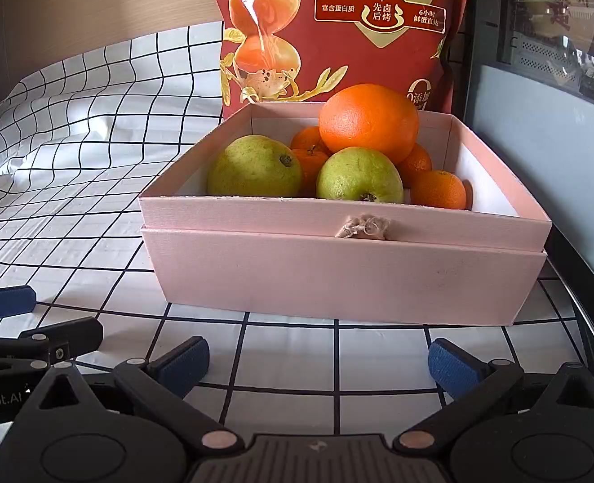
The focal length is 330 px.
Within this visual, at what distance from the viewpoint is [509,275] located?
5.32 inches

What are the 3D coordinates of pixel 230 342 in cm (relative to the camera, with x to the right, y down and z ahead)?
(-3.4, 5.1, 16.2)

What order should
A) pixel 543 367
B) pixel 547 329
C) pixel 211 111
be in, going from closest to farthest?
pixel 543 367
pixel 547 329
pixel 211 111

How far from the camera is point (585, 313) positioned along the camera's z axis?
125 mm

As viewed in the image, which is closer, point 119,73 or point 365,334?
point 365,334

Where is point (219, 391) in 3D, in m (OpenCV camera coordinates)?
(-0.036, 0.067, 0.138)

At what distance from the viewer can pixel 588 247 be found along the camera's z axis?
13.8 centimetres

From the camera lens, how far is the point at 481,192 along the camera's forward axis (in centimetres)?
20.4

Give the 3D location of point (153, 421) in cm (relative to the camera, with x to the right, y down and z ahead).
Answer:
(-3.3, 3.9, 6.2)

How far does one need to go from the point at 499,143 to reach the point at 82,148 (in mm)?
487

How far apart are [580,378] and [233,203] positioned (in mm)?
139

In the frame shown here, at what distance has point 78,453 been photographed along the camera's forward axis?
43 millimetres

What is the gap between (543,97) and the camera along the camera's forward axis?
0.179 m

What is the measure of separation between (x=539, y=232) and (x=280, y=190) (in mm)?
148

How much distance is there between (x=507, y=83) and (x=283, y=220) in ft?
0.815

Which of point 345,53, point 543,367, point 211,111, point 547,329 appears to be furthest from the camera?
point 211,111

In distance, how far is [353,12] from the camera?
0.811 feet

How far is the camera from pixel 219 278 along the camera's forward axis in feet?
0.525

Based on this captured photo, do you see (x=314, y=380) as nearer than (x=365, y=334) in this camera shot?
Yes

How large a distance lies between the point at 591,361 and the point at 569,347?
0.020 m

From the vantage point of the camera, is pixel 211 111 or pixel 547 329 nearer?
pixel 547 329

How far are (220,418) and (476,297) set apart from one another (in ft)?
0.435

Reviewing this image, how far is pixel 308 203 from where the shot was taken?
134mm
